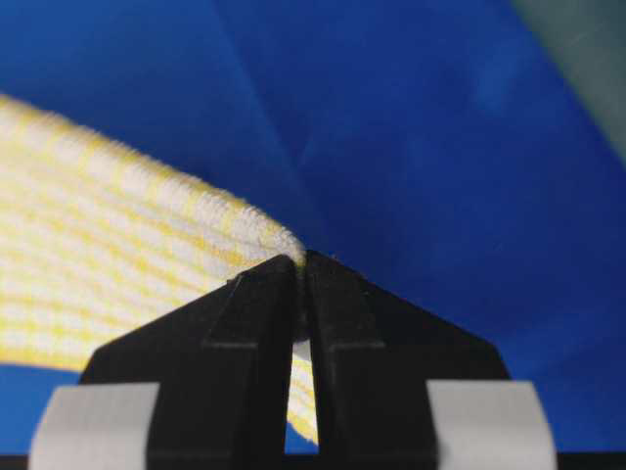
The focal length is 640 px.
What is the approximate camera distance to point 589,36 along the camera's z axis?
1.028 ft

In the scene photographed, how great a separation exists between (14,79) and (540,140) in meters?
0.286

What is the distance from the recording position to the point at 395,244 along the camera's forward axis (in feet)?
1.001

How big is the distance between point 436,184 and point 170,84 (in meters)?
0.153

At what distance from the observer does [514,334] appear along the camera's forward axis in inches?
11.28

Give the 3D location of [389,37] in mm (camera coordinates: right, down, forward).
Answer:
(44, -113, 347)

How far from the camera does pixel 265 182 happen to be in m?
0.320

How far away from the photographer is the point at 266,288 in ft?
0.388

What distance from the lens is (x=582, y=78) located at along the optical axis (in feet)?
1.048

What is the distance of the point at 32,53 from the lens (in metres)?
0.359

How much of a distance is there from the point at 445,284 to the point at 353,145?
0.086m

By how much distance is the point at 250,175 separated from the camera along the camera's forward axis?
0.322 meters

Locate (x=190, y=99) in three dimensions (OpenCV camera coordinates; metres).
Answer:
(-0.064, -0.077, 0.341)

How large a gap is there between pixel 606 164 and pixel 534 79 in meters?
0.059

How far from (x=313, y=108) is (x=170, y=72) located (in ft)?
0.270

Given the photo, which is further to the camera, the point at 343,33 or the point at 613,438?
the point at 343,33

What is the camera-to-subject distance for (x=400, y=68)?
13.40 inches

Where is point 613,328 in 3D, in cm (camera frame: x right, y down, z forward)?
(13.7, 3.8, 28.5)

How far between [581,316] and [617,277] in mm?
26
